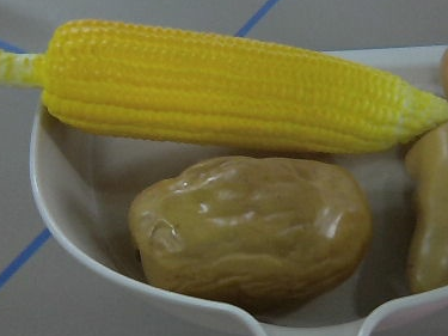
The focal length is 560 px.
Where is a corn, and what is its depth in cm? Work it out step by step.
Position in the image: (114, 79)
Opposite edges: (209, 144), (220, 34)
Size in the image = √((220 − 209)² + (144 − 34)²) = 111 px
Real size ≈ 4.3 cm
Distance = focal length × real size ÷ size in the image = 560 × 4.3 ÷ 111 = 21.7 cm
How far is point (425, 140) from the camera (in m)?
0.23
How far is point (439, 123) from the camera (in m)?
0.23
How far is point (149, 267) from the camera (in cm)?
20.7
